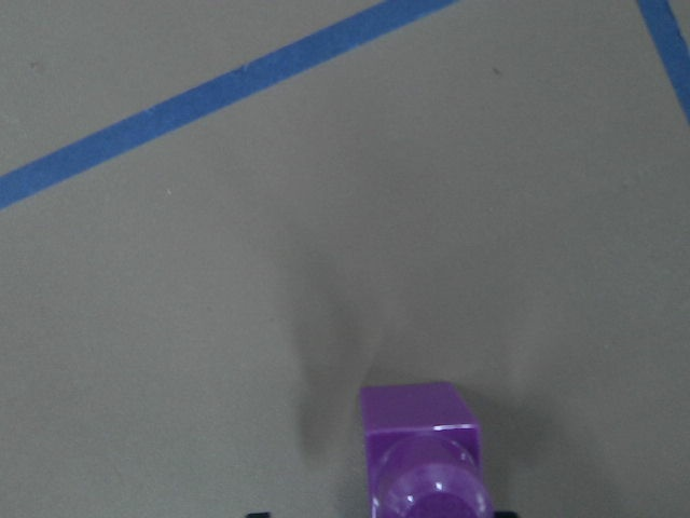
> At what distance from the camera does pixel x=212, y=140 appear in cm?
16.8
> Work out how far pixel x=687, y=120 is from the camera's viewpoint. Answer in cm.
16.9
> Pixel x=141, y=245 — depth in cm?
17.0
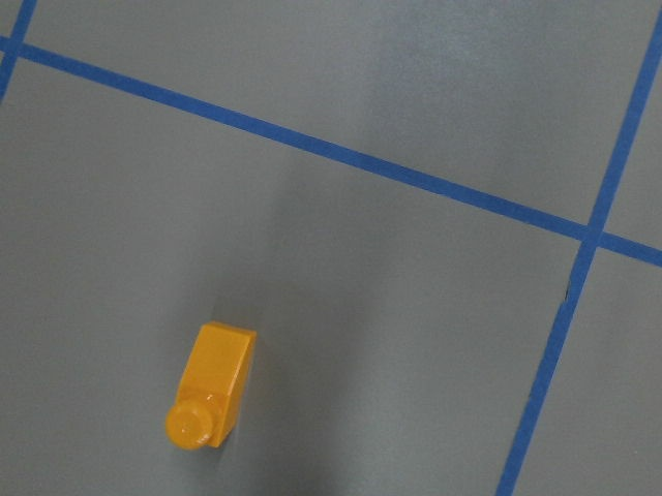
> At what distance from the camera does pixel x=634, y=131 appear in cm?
29.7
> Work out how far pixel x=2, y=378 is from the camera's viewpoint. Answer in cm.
31.8
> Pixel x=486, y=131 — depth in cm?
30.2
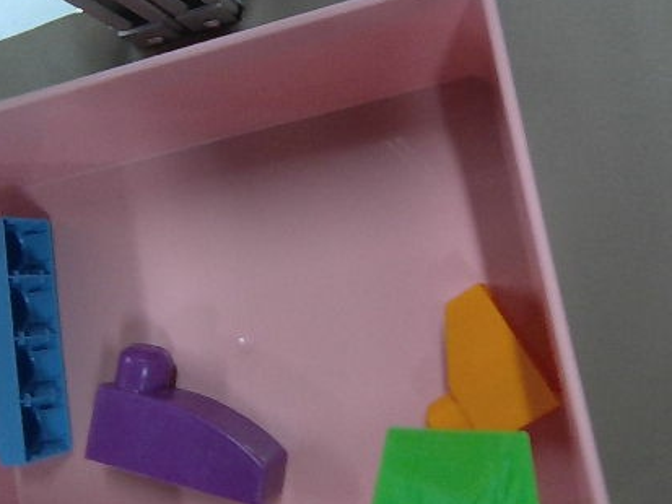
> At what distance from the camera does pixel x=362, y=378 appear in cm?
37.5
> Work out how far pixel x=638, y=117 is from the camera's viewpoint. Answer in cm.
34.2
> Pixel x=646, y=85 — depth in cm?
34.2
